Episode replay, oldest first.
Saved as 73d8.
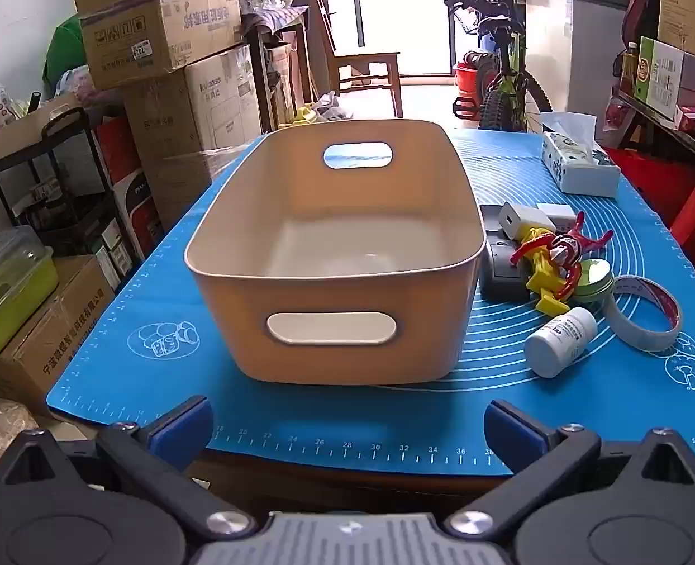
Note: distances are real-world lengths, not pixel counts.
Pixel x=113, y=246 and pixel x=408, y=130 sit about 103.5 cm from each other.
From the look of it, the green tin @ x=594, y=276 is 33.4 cm from the camera.
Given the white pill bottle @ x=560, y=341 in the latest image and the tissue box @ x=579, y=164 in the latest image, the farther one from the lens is the tissue box.
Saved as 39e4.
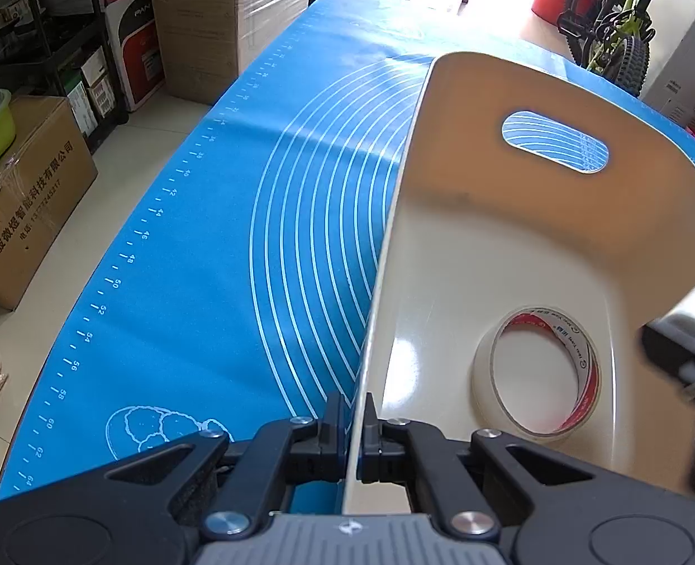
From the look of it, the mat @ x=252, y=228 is 26.8 cm from the camera.
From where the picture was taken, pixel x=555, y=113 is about 22.3 cm away.
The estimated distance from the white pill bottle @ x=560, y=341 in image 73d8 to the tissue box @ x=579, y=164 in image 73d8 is 33.9 cm.
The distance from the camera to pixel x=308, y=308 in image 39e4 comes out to 24.5 cm.
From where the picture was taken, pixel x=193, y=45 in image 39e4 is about 82.9 cm away.
